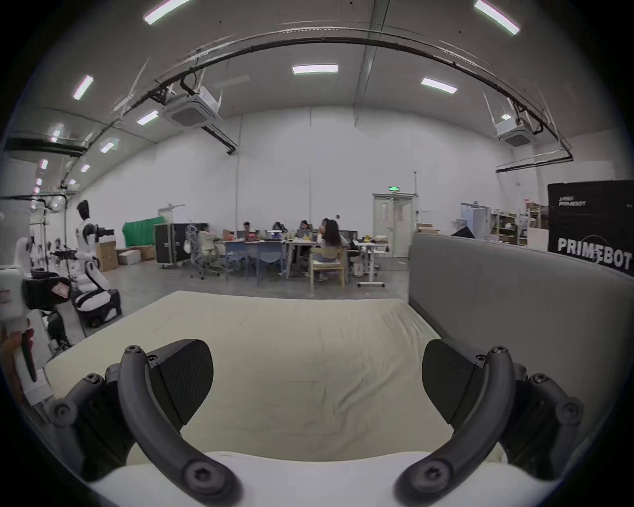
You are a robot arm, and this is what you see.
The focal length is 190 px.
The camera sees pixel x=154, y=217 at a depth of 624cm.
Measured from the camera, pixel x=360, y=193 is 582cm away.
Judging by eye, pixel x=247, y=107 is 512cm from the camera.
Ranking pixel x=233, y=233 and pixel x=380, y=369 by depth, the farther comes out as pixel x=233, y=233.
Seen from the camera, pixel x=310, y=352 lies at a depth of 76cm.
Measured from the camera, pixel x=308, y=90 is 454cm away.
